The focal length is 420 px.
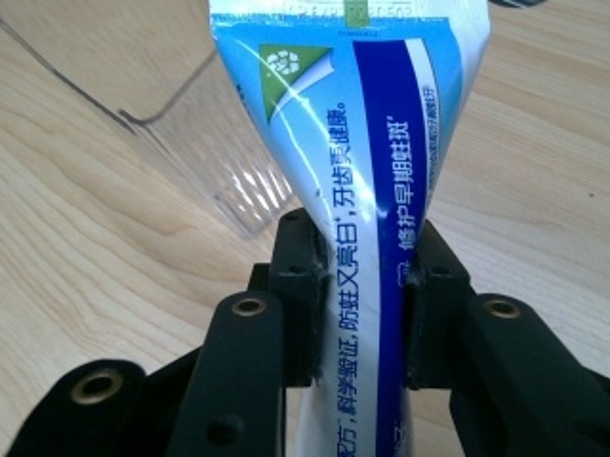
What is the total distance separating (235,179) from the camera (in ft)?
0.572

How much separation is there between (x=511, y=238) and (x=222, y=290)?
0.475ft

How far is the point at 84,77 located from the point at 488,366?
12.94 inches

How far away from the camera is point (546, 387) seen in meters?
0.053

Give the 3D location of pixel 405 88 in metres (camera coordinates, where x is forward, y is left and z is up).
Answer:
(0.074, -0.018, 0.025)

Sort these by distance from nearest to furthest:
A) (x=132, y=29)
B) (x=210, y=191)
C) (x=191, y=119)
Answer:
(x=191, y=119), (x=210, y=191), (x=132, y=29)

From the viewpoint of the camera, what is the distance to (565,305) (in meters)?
0.179

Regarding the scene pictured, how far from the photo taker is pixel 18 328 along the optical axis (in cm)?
22.7

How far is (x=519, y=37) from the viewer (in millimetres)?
242

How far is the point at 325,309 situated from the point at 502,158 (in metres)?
0.172

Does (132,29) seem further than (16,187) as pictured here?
Yes

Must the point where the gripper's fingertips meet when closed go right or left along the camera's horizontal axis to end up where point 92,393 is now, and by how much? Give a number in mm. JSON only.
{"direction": "left", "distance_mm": 42}

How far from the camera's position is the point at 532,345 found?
2.42 inches

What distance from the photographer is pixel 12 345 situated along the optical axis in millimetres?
224

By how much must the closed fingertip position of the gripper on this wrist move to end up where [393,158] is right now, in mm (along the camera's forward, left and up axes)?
(-38, -4, 19)

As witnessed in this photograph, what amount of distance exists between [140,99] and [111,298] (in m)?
0.134

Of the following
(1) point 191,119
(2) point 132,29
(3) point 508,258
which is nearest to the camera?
(1) point 191,119

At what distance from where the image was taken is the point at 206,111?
5.39 inches

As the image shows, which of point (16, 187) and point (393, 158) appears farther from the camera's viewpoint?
point (16, 187)

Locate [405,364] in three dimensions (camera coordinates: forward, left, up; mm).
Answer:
(81, -20, -27)

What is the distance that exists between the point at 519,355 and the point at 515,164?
0.177 meters

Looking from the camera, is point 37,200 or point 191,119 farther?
point 37,200

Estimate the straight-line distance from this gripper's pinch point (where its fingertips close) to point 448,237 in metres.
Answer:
0.107

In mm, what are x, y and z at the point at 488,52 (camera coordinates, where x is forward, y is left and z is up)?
(242, -110, 105)

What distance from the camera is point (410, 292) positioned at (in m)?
0.079

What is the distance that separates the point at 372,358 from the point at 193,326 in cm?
14.7

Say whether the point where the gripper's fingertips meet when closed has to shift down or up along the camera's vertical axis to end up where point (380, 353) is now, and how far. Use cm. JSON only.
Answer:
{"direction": "down", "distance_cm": 1.7}
